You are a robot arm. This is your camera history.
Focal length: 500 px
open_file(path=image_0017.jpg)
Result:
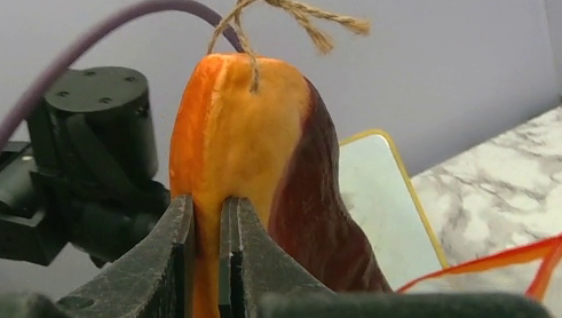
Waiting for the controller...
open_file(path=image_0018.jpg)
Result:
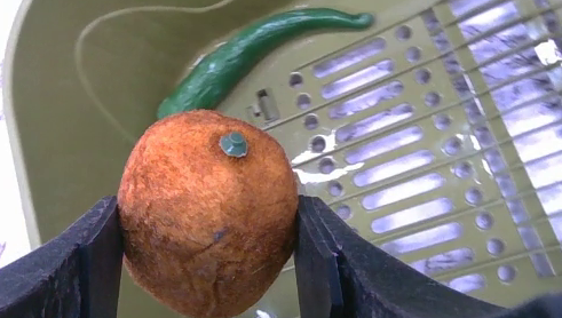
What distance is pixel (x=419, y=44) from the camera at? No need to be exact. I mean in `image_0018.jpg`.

roughly 32 cm

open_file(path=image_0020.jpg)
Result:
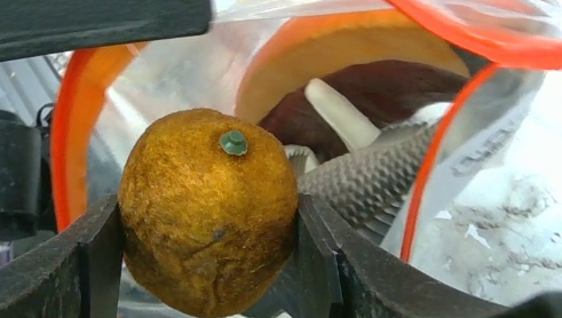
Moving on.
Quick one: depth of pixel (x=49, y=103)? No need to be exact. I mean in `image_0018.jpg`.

roughly 25 cm

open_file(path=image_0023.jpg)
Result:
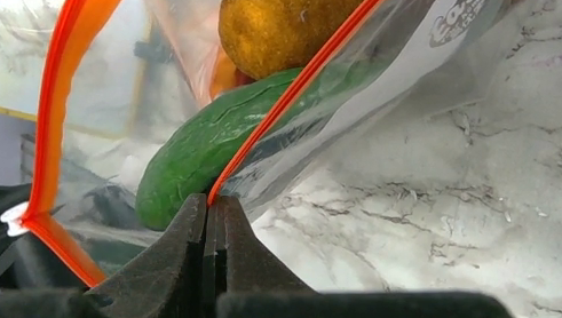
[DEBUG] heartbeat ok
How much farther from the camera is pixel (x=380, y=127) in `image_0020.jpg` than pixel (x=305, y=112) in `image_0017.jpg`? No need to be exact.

7 cm

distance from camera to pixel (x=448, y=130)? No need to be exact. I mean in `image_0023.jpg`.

roughly 30 cm

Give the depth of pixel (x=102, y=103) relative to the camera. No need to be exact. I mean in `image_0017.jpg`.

roughly 25 cm

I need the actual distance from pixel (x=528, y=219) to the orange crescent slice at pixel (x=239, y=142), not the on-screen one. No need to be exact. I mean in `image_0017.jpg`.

roughly 59 cm

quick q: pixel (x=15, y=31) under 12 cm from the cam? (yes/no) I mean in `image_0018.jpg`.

no

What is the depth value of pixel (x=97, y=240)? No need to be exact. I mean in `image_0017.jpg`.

roughly 29 cm

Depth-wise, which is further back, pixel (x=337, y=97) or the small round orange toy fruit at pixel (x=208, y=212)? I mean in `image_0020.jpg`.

pixel (x=337, y=97)

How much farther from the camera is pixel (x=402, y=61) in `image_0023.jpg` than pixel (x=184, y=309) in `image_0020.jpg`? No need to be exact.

2 cm

